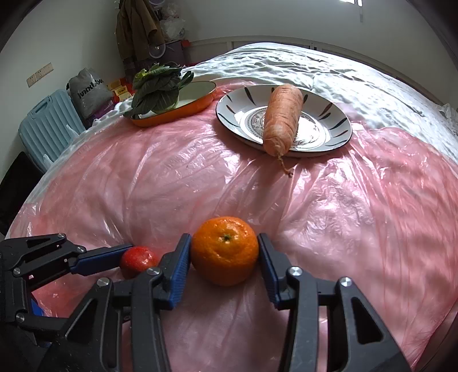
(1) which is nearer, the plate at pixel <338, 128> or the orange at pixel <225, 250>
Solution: orange
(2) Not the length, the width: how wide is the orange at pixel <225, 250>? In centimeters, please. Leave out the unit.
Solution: 4.1
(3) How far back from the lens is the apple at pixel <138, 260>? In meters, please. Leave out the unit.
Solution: 0.101
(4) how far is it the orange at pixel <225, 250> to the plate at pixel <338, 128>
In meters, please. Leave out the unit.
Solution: 0.223
